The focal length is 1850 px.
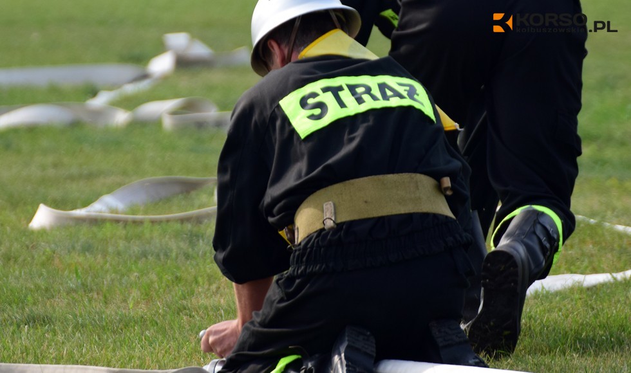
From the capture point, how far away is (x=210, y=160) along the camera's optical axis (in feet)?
63.7

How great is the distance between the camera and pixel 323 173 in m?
5.58

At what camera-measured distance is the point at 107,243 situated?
37.6 feet

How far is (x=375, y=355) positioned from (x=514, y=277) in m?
1.19

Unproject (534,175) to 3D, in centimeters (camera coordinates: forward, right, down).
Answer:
(782, 92, -5)

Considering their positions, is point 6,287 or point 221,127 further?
point 221,127

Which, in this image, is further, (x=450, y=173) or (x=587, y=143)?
(x=587, y=143)

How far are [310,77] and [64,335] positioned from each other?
247 cm

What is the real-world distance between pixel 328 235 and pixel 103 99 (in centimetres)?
2456

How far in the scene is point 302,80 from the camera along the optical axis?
583 centimetres

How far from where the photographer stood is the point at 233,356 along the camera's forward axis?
6.04m

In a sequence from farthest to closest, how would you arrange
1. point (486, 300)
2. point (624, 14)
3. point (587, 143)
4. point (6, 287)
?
point (624, 14) > point (587, 143) > point (6, 287) > point (486, 300)

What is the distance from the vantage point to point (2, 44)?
147 feet

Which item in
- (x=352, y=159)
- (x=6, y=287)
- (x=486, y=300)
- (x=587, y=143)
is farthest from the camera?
(x=587, y=143)

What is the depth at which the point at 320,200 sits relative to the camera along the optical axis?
5.64 m

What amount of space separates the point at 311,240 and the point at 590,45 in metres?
40.7

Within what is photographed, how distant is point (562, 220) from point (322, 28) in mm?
1868

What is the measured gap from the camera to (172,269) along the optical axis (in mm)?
10172

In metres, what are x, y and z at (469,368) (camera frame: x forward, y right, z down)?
(5.50, 0.46, 0.54)

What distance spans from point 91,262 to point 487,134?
10.2ft

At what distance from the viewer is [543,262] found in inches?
288

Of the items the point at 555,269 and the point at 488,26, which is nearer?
the point at 488,26

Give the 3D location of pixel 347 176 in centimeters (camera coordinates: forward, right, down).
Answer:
(563, 10, -3)
